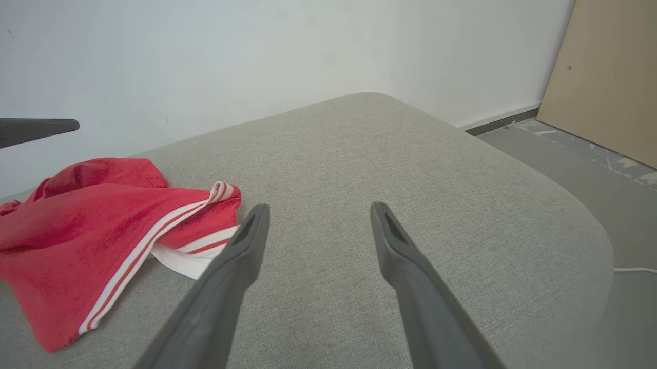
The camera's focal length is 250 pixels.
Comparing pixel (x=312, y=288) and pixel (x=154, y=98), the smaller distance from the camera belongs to pixel (x=312, y=288).
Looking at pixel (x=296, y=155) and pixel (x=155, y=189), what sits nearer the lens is pixel (x=155, y=189).
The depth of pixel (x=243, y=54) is 570 mm.
